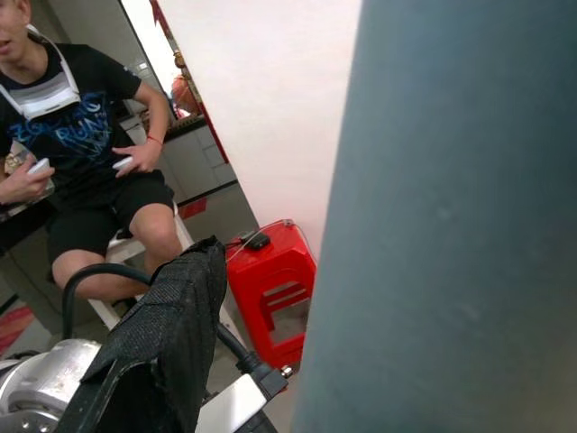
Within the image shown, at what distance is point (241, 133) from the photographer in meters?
1.038

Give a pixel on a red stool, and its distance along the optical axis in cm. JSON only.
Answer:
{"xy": [270, 285], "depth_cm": 100.1}

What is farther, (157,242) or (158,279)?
(157,242)

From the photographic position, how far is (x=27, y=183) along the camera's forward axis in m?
1.016

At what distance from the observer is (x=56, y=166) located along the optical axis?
106.3 cm

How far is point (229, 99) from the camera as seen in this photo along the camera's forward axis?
3.270 ft

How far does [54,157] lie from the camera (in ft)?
3.451

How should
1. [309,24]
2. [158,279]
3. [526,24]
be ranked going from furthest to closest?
[309,24], [158,279], [526,24]

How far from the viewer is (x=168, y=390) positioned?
0.210 feet

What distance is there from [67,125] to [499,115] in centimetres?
121.3

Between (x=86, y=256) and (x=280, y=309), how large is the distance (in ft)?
1.887

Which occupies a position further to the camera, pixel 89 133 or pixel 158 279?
pixel 89 133

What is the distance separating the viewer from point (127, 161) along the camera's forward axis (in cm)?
111.4

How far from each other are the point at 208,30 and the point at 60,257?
733 mm

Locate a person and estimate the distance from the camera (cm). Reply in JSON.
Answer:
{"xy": [81, 135], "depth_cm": 104.8}

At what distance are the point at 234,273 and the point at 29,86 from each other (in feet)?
2.490

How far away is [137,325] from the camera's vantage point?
0.225 ft

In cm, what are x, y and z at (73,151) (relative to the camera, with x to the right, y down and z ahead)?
(-62.3, -18.3, 105.5)

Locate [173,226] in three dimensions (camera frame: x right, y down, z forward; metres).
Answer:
(-0.335, 0.038, 1.068)
